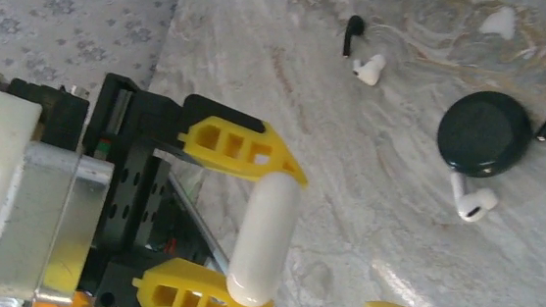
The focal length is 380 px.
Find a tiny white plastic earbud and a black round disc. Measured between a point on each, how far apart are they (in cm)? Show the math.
Tiny white plastic earbud: at (474, 205), depth ≈ 21.5 cm
Black round disc: at (485, 131), depth ≈ 20.9 cm
Gap across the image ≈ 4.1 cm
Depth gap = 21.5 − 20.9 = 0.6 cm
Total distance = √(gap across the image² + depth gap²) = √(4.1² + 0.6²) = 4.1 cm
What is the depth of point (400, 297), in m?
0.26
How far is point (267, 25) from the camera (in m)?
0.42
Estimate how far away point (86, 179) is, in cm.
11.4
